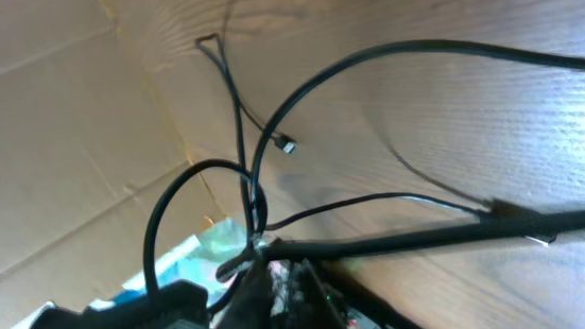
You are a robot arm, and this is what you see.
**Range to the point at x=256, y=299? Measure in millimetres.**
67

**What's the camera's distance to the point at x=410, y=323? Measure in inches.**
17.5

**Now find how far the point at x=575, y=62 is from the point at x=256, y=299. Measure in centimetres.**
17.9

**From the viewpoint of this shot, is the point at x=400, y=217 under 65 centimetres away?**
Yes.

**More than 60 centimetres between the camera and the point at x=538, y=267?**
No.

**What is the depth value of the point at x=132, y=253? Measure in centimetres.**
89.6

